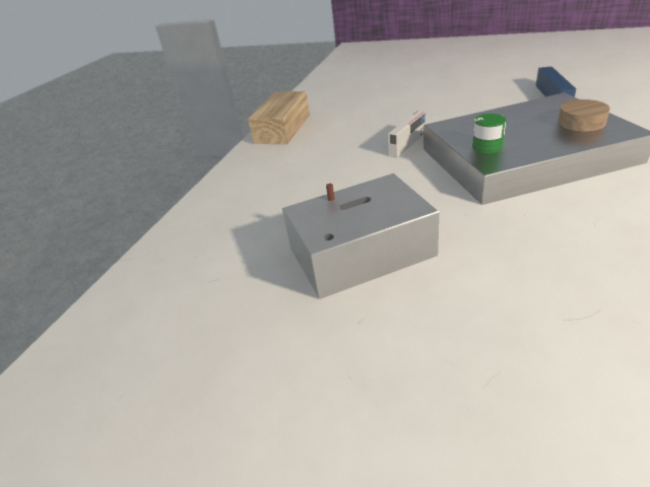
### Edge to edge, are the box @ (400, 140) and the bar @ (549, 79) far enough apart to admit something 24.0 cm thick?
Nope

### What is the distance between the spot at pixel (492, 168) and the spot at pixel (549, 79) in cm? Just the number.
22.7

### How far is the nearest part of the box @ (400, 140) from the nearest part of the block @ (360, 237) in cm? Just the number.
9.8

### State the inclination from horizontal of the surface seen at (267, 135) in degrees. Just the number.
90

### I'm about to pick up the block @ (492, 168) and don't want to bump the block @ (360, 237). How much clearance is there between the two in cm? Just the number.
6.4

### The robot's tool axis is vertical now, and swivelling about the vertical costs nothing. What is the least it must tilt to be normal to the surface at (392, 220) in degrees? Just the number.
1

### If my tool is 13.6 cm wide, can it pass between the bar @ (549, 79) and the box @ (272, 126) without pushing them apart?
Yep

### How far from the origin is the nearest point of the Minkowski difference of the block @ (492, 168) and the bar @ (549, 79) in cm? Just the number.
2.0

